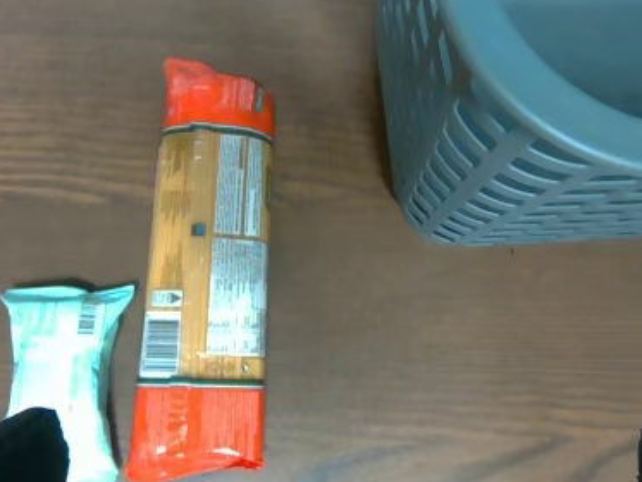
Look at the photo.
Q: After a left-right mirror of this image, would the orange-ended packet at (197, 434) sit in the right or left half?
A: right
Q: To separate the teal packet at (67, 317) from the gripper, is it good advice to move the teal packet at (67, 317) toward the camera image's left?
A: yes
Q: Sorting the orange-ended packet at (197, 434) and the teal packet at (67, 317) by pixel row counted from the top, largest first, which ends up first in the list: the teal packet at (67, 317) or the orange-ended packet at (197, 434)?
A: the orange-ended packet
Q: From the camera's view, does putting your hand on the left side of the teal packet at (67, 317) and pushing move the teal packet at (67, 317) toward the orange-ended packet at (197, 434)?
A: yes
